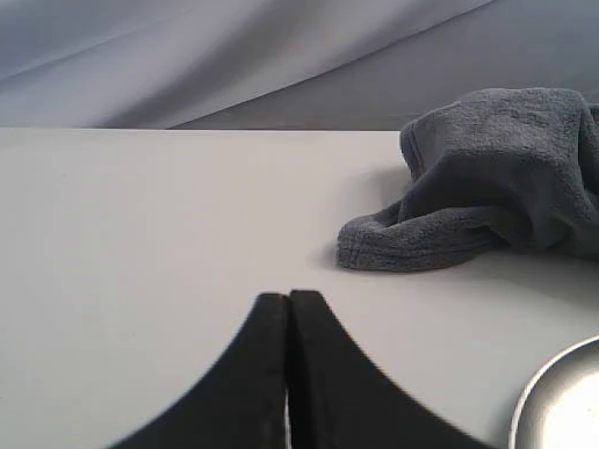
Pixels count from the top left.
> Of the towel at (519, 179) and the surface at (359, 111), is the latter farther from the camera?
yep
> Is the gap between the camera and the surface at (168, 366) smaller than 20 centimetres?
nope
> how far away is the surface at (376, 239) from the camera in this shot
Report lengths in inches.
16.7 inches
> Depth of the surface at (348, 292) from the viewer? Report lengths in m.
0.412 metres
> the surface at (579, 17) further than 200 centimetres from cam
nope
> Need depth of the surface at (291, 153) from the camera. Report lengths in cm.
59.8 centimetres
